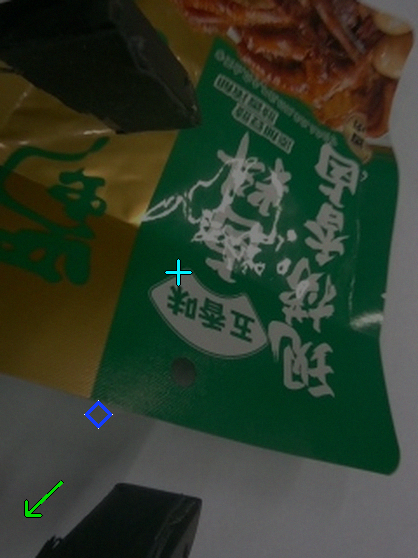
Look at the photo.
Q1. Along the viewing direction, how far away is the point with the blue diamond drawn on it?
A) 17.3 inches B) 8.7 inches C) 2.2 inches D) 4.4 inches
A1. D

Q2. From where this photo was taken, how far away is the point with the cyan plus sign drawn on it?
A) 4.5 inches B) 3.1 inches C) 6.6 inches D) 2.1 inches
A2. A

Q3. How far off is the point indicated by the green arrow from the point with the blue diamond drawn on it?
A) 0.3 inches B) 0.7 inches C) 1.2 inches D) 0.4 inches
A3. C

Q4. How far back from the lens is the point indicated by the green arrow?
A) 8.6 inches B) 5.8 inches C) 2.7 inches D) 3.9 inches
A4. D

